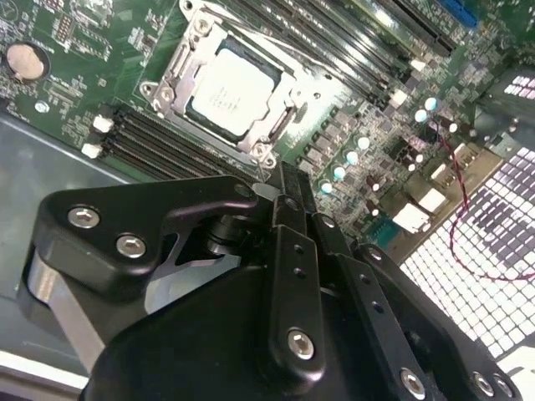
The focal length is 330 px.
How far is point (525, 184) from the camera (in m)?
0.19
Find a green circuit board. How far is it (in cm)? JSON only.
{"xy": [104, 46], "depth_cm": 20.0}
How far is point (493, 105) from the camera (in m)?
0.22
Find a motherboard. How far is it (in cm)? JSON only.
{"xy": [352, 91], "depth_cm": 22.1}
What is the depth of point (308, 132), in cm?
23.3
